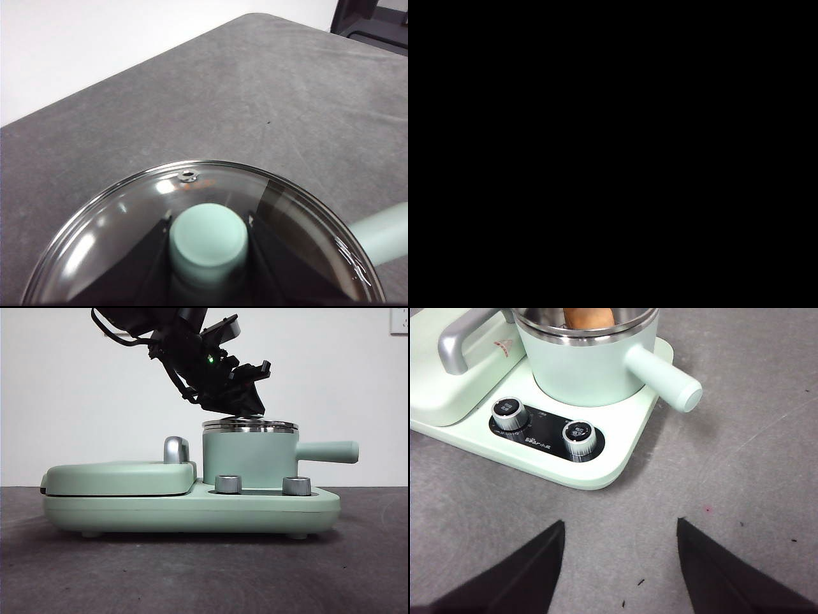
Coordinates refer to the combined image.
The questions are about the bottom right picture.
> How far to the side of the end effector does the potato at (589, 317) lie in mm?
About 31 mm to the left.
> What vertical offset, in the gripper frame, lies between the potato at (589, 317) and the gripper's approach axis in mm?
The potato at (589, 317) is 101 mm up.
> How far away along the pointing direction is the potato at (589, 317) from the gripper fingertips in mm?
It's 229 mm.
